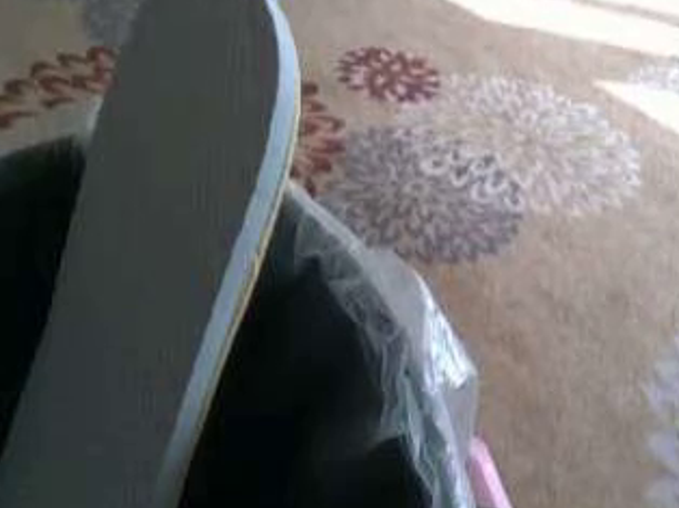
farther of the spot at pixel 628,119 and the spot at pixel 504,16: The spot at pixel 504,16
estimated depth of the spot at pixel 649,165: 4 feet
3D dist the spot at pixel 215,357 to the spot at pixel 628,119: 4 feet
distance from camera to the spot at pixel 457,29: 5 feet
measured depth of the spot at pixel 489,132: 4 feet
